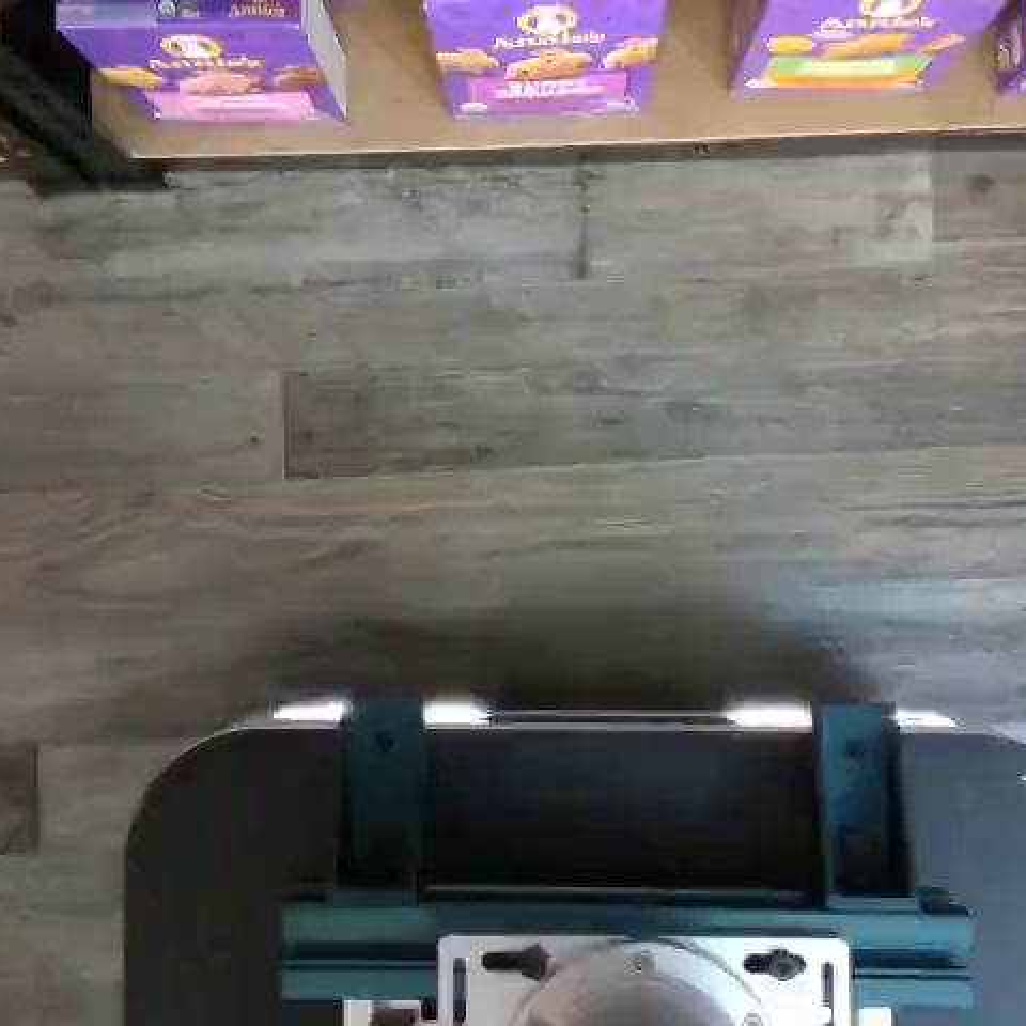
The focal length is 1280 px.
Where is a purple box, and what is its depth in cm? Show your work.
Location: (189, 58)
Edges: (88, 60), (343, 60)
Apparent size = 343 - 88 = 255 px
Physical size ≈ 16.6 cm
Distance from the camera = focal length × physical size / apparent size = 1280 × 16.6 / 255 = 83.3 cm
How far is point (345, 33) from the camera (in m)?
0.925
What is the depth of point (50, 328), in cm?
100.1
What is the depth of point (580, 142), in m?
0.927
